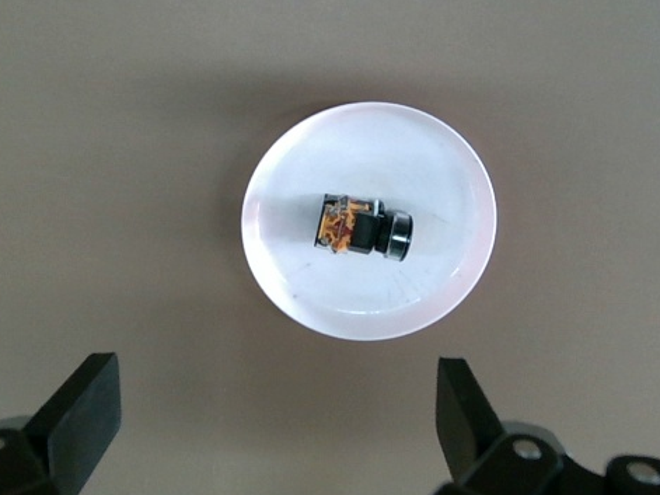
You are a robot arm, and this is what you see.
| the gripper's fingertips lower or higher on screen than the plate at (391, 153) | lower |
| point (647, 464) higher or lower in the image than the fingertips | lower |
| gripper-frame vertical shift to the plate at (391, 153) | 47mm up |
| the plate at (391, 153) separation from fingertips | 250mm |
